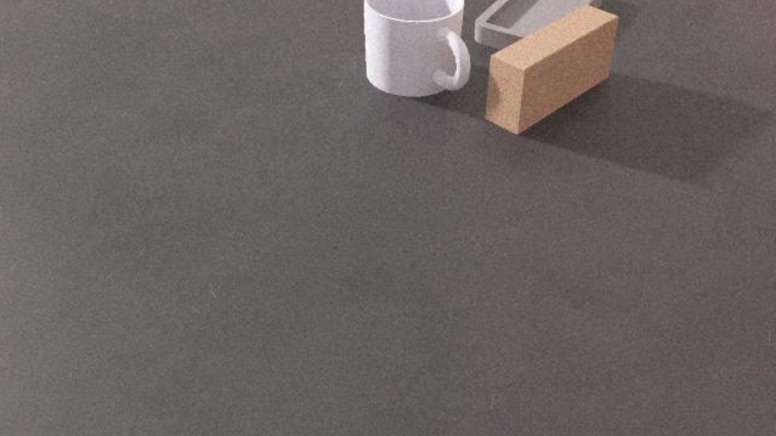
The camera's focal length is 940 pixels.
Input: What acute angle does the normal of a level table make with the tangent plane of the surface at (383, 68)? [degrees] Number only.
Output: 3
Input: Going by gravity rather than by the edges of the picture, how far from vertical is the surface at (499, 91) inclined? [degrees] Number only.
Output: 0
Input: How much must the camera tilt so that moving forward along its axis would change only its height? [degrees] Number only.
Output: 51
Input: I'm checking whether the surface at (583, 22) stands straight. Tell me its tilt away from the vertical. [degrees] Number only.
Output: 90
